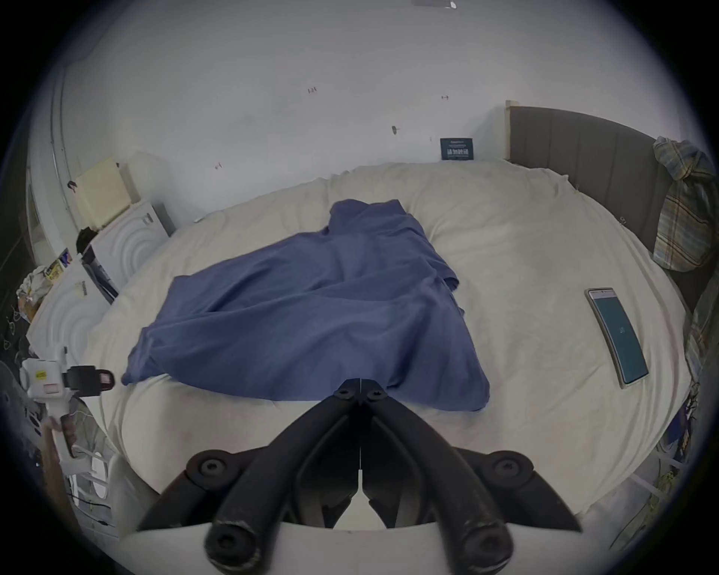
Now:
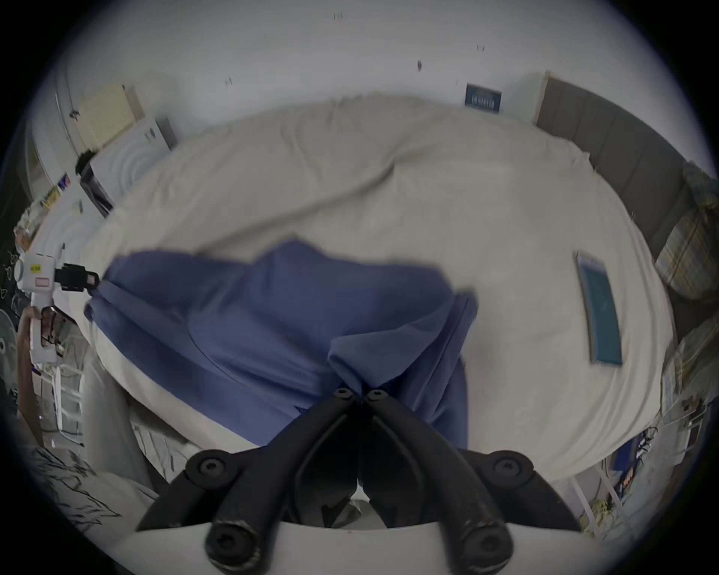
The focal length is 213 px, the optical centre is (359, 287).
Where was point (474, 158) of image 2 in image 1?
[475, 224]
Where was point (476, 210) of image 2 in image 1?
[493, 282]
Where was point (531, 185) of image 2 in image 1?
[531, 235]
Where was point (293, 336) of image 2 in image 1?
hidden
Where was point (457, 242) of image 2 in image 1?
[485, 322]
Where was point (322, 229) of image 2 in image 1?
hidden
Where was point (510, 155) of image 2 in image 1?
[503, 208]
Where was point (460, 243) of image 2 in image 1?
[488, 322]
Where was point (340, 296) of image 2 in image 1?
hidden
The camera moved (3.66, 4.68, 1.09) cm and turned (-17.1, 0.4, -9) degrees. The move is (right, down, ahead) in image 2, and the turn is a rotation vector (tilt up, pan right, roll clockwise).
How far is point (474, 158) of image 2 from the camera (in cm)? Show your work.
Same point in image 1: (475, 224)
Lens distortion: too large to triangulate
Depth by eye ≈ 30.3 cm
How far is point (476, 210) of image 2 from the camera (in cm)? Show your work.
Same point in image 1: (493, 282)
Lens distortion: too large to triangulate
Depth by eye ≈ 24.2 cm
